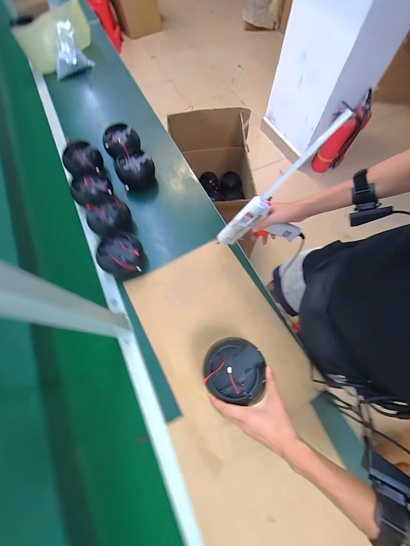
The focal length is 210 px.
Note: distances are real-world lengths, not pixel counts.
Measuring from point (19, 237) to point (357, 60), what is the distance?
1.994m

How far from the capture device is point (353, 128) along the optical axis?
138.5 centimetres

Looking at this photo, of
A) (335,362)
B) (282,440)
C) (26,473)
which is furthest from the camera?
(26,473)

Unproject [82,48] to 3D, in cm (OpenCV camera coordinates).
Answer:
(-59.0, -108.5, 102.8)

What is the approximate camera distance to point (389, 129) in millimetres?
1599

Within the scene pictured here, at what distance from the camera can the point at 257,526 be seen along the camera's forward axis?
1.439ft

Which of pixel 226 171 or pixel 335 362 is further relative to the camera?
pixel 226 171

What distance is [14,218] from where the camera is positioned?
3.206ft

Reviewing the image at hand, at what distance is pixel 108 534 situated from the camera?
86.6 centimetres

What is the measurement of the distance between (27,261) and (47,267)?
80 mm

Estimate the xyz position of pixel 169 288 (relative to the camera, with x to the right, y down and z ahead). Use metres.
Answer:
(-0.102, 0.045, 0.617)

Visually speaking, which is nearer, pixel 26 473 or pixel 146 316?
pixel 146 316

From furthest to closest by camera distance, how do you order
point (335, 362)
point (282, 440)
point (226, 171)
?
point (226, 171)
point (335, 362)
point (282, 440)

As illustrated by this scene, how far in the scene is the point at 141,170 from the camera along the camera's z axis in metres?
0.713

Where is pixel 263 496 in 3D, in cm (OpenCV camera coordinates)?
(12.5, 47.7, 45.3)

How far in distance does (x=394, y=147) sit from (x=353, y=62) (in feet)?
2.657

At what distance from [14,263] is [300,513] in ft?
4.335

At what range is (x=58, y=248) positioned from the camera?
1119mm

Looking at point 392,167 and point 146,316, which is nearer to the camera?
point 392,167

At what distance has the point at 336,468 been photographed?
12.53 inches

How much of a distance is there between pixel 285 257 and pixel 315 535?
72.7 centimetres

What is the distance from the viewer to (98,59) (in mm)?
1088

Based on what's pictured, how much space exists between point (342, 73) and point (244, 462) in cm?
185.4
